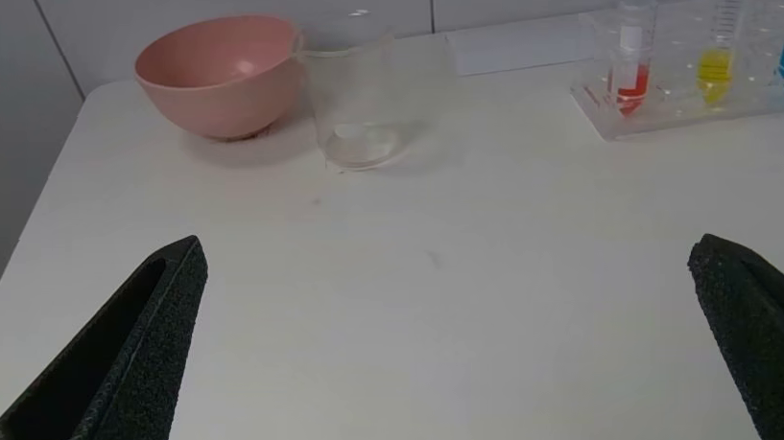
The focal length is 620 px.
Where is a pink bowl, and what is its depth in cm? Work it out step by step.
Position in the image: (237, 92)
Endpoints: (144, 89), (301, 68)
Size in the image = √((301 - 144)² + (89 - 68)²) = 158 px
Real size ≈ 12.8 cm
Distance from the camera = focal length × real size / size in the image = 620 × 12.8 / 158 = 50.2 cm
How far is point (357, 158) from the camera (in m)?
0.516
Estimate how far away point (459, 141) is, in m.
0.522
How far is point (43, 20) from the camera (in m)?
0.632
